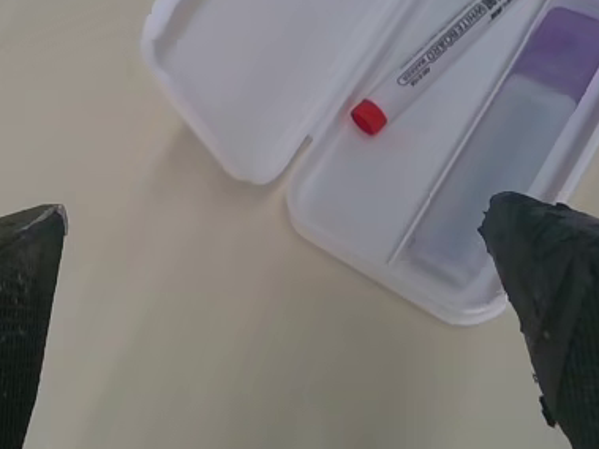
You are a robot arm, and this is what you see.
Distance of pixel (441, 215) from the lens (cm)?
24.0 centimeters
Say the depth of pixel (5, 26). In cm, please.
30.6 centimeters
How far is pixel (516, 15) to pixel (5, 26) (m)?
0.249 meters
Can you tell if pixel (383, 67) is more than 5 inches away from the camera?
yep
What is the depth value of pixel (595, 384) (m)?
0.081 meters
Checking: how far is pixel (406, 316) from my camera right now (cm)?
23.3 centimeters
